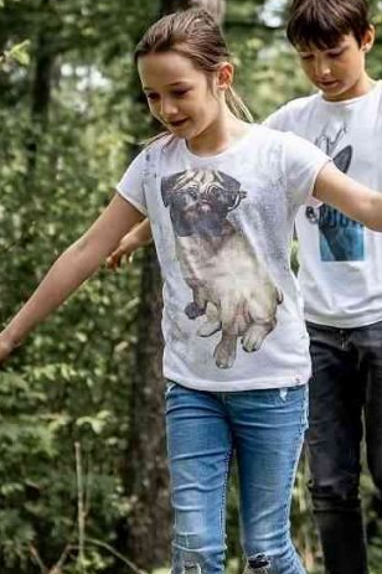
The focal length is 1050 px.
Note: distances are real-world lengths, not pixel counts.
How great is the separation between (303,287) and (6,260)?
2.74 m

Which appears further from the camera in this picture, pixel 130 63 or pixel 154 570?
pixel 130 63

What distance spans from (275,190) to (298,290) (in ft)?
1.01

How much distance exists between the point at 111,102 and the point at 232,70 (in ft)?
18.4

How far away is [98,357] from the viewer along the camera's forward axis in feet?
21.2

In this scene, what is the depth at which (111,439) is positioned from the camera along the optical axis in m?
6.46

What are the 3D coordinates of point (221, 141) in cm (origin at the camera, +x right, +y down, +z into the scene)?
(9, -41, 296)

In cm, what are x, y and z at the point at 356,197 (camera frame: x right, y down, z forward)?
(44, -24, 279)

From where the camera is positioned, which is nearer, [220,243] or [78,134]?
[220,243]

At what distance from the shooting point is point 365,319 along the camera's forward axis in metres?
3.37

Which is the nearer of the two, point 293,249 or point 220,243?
point 220,243

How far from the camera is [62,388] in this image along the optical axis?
20.5 feet

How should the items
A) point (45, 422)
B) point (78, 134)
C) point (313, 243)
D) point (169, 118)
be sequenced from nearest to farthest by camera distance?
point (169, 118), point (313, 243), point (45, 422), point (78, 134)

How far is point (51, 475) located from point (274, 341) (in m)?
3.12

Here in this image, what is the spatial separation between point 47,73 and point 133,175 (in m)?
9.66

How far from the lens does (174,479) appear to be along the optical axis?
116 inches

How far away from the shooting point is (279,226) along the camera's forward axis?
9.57 ft

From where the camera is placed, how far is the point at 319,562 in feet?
22.4

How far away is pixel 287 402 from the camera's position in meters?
2.91

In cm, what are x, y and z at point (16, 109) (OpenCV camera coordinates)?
(-150, -154, 927)

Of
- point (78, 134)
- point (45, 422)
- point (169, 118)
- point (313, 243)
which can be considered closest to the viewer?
point (169, 118)

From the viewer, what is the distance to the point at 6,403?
527 centimetres

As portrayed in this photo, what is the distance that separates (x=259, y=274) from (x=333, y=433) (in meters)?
0.89
